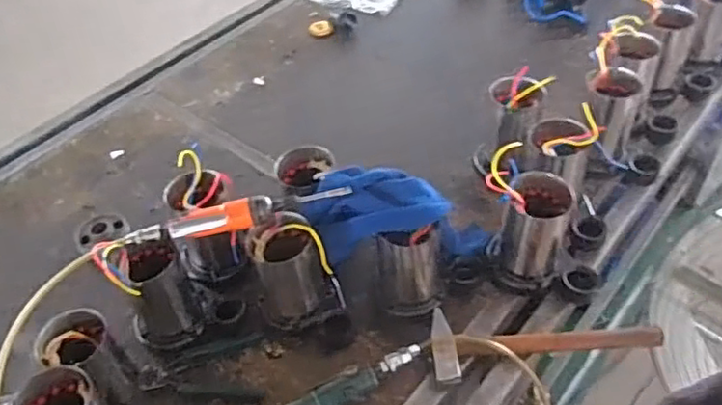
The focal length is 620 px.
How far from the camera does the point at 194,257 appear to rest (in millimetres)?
989

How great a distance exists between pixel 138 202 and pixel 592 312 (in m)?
1.268

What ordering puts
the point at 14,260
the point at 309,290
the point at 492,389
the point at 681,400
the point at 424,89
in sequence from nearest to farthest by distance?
1. the point at 681,400
2. the point at 492,389
3. the point at 309,290
4. the point at 14,260
5. the point at 424,89

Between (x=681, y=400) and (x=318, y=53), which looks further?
(x=318, y=53)

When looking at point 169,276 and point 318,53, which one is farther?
point 318,53

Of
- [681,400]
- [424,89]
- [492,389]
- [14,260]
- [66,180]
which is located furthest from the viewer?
[424,89]

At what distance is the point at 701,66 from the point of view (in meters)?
1.259

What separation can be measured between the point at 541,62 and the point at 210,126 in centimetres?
74.0

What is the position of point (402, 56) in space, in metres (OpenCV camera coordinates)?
(0.098, -0.341, 1.445)

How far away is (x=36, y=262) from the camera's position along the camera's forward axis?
109.4 centimetres

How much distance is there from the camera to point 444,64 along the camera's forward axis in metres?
1.419

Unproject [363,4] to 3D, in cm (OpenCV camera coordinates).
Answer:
(0.6, -50.6, 158.3)

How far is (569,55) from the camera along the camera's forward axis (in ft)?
4.525

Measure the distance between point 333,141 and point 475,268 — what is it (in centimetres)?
44.6

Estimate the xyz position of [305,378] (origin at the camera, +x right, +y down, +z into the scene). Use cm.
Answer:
(-8.0, 25.4, 89.5)

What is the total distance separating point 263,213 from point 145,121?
58.4 centimetres

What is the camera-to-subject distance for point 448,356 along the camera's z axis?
2.815ft

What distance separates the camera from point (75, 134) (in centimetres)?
129.9

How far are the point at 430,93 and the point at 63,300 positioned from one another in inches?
32.83

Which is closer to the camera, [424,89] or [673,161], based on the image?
[673,161]

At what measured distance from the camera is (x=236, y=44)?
149.3cm

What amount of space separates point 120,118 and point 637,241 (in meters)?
1.404

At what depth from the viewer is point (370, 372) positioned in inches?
33.12
